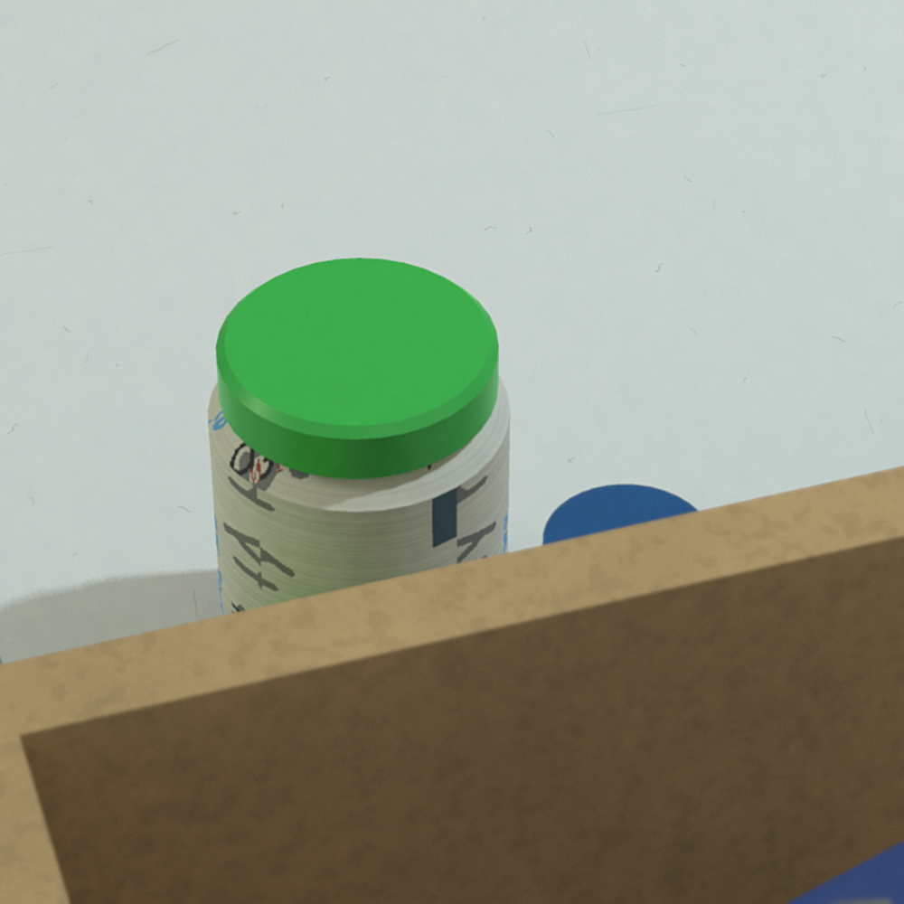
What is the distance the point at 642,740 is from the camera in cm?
46.5

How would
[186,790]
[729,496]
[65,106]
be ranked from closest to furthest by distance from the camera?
[186,790], [729,496], [65,106]

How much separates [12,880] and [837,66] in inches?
22.64

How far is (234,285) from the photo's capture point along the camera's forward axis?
85.2cm

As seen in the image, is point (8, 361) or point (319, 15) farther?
point (319, 15)

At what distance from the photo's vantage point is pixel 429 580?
447mm

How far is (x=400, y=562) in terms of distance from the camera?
68.4cm

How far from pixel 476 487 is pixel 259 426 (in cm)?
5.0

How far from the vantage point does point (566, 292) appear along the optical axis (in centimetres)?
85.0

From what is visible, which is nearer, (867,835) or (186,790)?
(186,790)

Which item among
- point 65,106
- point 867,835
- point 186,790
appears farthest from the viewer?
point 65,106

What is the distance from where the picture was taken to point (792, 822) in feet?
1.603

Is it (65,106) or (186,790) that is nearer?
(186,790)

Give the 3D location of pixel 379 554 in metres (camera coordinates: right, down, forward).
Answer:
(-0.016, 0.022, 0.681)

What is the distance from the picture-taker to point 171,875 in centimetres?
45.2

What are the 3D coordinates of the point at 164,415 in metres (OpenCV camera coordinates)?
(-0.073, -0.009, 0.812)

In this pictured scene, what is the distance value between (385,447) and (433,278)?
0.052m

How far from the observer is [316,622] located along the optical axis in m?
0.441

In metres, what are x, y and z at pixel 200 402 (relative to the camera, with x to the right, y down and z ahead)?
(-0.065, -0.013, 0.816)

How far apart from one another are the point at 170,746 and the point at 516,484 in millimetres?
362

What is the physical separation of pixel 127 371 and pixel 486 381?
0.574ft

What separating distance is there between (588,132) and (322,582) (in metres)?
0.257

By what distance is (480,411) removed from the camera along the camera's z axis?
67.7 centimetres
